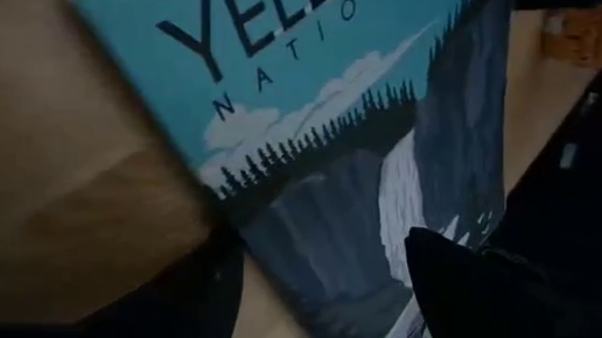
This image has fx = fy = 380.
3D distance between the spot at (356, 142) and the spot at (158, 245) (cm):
6.5
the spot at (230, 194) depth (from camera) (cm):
9.0
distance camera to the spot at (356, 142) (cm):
11.8
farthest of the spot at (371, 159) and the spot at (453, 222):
spot at (453, 222)
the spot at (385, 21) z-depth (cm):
11.1
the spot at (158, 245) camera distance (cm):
8.1
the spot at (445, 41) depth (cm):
13.6
